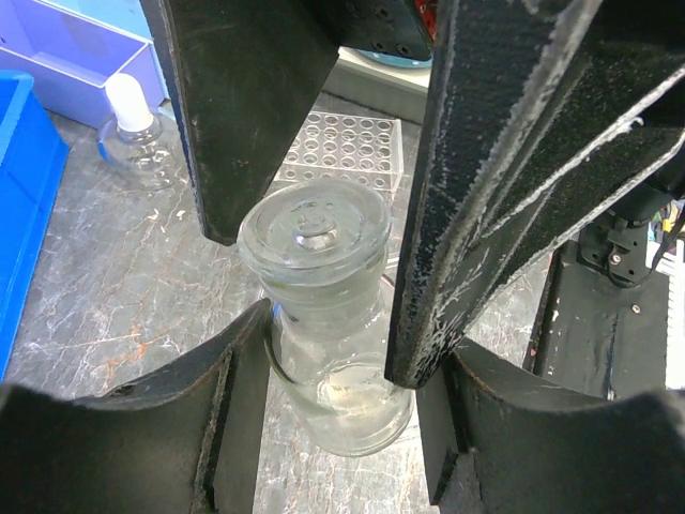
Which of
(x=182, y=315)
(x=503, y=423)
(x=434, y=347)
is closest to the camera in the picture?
(x=503, y=423)

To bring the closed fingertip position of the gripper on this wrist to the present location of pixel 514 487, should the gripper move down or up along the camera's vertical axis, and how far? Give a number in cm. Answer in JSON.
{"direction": "down", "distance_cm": 1.7}

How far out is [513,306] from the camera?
0.406 m

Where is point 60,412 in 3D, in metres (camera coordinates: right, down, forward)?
(-0.029, 0.016, 0.042)

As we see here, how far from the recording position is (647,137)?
0.278ft

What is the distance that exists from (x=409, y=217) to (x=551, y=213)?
38 mm

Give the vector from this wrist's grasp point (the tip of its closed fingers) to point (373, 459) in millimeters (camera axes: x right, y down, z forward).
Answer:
(21, 138, 175)

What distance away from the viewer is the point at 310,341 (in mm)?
113

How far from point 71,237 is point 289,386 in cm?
35.2

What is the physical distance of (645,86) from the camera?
2.61 inches

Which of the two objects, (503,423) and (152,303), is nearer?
(503,423)

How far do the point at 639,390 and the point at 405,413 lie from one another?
0.350 meters

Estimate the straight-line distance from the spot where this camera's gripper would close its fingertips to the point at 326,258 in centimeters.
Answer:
5.8

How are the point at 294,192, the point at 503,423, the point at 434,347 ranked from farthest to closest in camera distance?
the point at 294,192 > the point at 434,347 > the point at 503,423

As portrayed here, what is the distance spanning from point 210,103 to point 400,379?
87 mm

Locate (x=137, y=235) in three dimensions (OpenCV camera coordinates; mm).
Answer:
(-196, -22, 388)

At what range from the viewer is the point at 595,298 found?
0.421 meters

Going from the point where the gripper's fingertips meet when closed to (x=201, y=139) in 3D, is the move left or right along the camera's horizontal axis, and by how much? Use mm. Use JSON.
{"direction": "left", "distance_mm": 39}

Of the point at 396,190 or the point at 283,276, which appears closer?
the point at 283,276

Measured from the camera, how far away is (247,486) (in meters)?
0.109

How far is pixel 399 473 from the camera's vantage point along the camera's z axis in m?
0.322

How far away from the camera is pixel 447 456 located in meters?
0.098

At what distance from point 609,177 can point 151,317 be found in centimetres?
35.3

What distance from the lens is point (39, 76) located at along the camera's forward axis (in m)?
0.393

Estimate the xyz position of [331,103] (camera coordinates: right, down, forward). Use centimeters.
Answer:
(-2.1, -18.7, 50.4)

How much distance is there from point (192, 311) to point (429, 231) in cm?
33.2

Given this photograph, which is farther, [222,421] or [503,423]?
[222,421]
